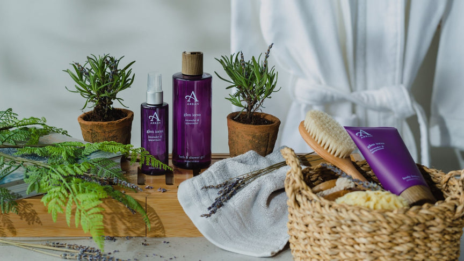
Query: Give an estimate of the distance between the robe belt tie near (360, 98) and the wooden body brush near (330, 141).
Result: 50.9 cm
Query: Please check if the white folded towel near (243, 209)'s width goes beyond 10 cm. Answer yes or no.
Result: Yes
Query: To grasp the wooden body brush near (330, 141), what opening width is needed?
Result: 5.7 cm
Query: Which is the closer of the two, the wooden body brush near (330, 141) or the robe belt tie near (360, 98)?
Result: The wooden body brush
Query: Based on this photo, what's the distance between the white folded towel near (243, 209) and the dried lavender sprig near (236, 187)?
Result: 4.5 cm
